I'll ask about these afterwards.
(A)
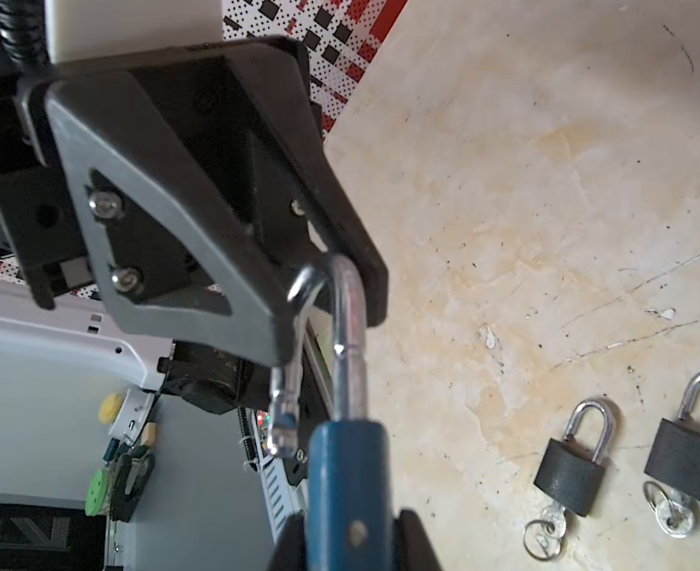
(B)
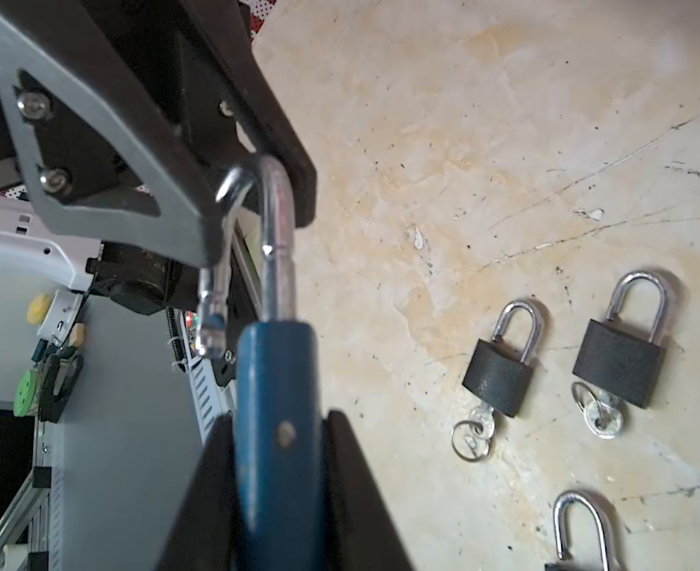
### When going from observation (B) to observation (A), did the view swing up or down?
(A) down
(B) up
B

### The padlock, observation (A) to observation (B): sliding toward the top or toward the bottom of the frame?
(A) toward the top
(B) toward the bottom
A

